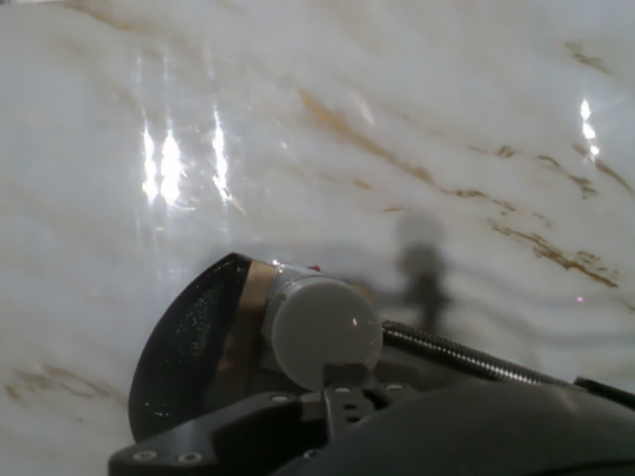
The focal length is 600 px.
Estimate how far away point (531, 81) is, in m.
0.368
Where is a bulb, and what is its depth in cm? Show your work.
Location: (326, 329)
Endpoints: (272, 348), (373, 311)
Size in the image = √((373 − 272)² + (348 − 311)²) = 108 px
Actual size ≈ 4.6 cm
Distance = focal length × actual size / size in the image = 600 × 4.6 / 108 = 25.6 cm
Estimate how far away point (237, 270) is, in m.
0.342
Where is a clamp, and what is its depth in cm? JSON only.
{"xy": [189, 356], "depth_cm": 34.5}
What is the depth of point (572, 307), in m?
0.374
